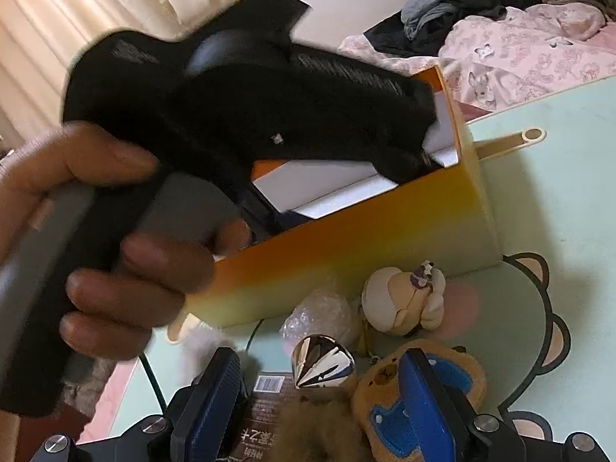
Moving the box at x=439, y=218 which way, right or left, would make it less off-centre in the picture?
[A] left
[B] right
A
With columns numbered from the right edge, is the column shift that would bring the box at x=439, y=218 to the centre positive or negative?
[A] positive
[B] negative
A
